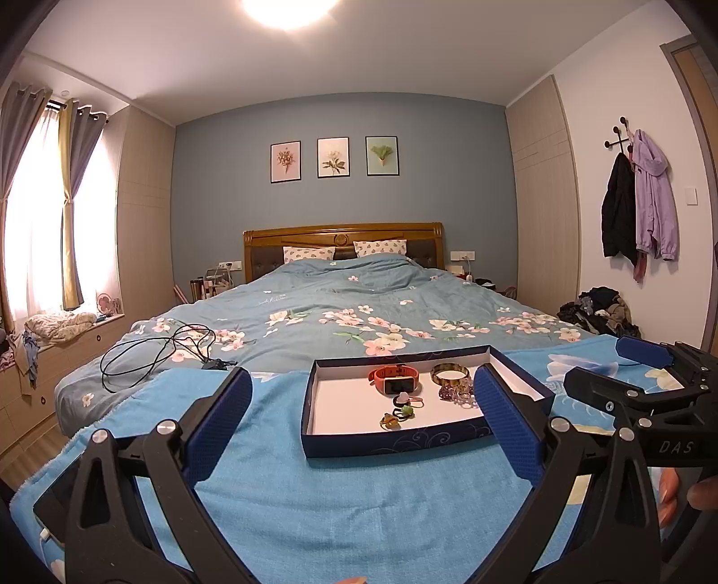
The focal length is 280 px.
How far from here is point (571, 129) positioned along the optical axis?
1.40m

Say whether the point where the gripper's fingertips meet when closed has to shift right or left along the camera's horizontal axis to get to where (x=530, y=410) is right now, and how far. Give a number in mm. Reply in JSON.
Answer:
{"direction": "right", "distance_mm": 56}

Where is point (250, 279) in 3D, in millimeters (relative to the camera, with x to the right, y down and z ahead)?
(-1028, -96, 2397)

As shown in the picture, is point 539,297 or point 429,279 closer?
point 429,279

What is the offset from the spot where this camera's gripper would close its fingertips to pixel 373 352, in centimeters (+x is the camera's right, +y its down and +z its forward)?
(2.7, 11.4, 51.4)

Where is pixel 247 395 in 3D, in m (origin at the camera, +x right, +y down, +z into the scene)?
(-0.049, 0.045, 0.104)

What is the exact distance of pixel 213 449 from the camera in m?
0.07

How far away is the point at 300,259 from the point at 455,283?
4.097 ft

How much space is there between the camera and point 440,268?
2413mm

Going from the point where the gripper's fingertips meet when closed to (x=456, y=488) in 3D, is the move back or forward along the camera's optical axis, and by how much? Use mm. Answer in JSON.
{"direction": "forward", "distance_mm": 59}

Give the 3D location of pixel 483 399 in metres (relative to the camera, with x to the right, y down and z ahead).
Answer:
(0.050, 0.045, 0.100)

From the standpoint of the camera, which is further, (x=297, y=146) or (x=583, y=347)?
(x=297, y=146)

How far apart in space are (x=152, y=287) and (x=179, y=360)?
2.11 meters

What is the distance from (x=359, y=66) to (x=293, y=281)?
6.153ft

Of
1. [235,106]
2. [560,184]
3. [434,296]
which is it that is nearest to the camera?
[434,296]

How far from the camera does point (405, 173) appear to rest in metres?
2.38

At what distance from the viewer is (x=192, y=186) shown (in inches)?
91.80

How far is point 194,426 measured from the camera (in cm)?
6.7

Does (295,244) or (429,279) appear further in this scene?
(295,244)

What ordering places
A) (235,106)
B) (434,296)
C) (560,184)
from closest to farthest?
(434,296), (560,184), (235,106)

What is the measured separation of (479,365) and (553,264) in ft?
6.96

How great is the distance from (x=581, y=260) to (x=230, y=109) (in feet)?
11.53

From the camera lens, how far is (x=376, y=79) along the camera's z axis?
199.1cm

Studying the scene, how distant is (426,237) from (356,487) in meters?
2.34

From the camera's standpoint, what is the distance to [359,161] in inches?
92.53

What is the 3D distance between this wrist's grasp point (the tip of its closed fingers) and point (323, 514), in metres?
0.16

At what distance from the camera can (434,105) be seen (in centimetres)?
225.8
